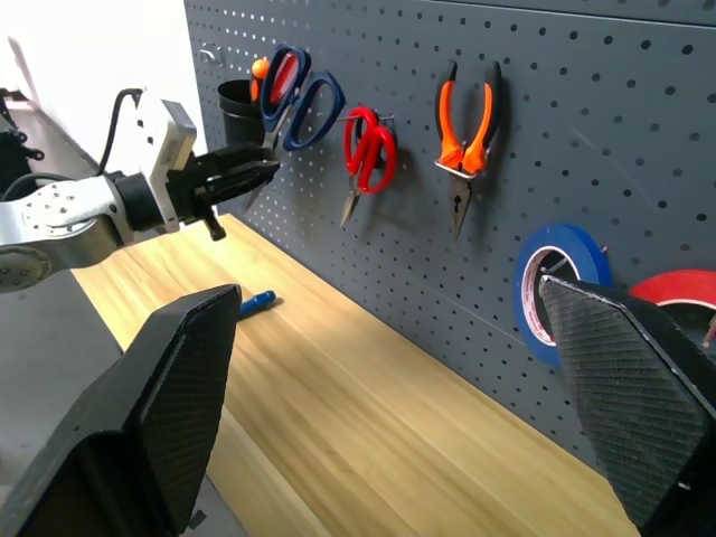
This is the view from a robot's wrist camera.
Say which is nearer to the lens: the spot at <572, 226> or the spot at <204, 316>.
the spot at <204, 316>
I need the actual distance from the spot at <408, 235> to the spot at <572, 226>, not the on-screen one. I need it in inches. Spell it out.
eight inches
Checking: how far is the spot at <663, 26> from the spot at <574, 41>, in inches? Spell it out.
two inches
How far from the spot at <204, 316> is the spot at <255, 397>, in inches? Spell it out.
eighteen inches
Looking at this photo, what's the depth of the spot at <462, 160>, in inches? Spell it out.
sixteen inches
